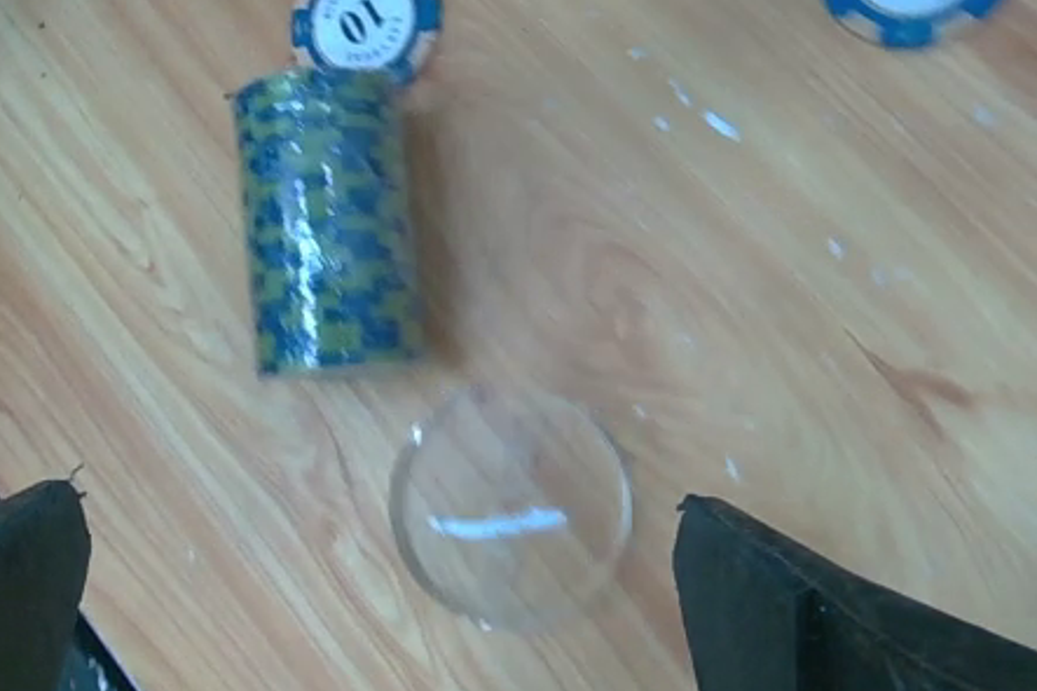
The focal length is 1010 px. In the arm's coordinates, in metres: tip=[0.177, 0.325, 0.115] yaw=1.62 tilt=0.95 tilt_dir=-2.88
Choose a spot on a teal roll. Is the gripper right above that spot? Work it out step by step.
Teal roll: pixel (333, 265)
Going straight down, the gripper lands at: (515, 476)
Error right in the picture: about -0.033 m
Error up in the picture: about 0.048 m
Picture right, in the arm's axes = (cos(yaw), sin(yaw)) = (cos(1.62), sin(1.62)) = (-0.049, 0.999)
Picture up, in the arm's axes = (-sin(yaw), cos(yaw)) = (-0.999, -0.049)
Move = error right * picture right + error up * picture up = -0.033 * (-0.049, 0.999) + 0.048 * (-0.999, -0.049) = (-0.046, -0.035) m
New position = tip + move = (0.177, 0.325) + (-0.046, -0.035) = (0.131, 0.290) m
Distance to move = sqrt((-0.046)^2 + (-0.035)^2) = 0.058 m
Lined up (within 0.02 m)? 0.058 >= 0.02, so no
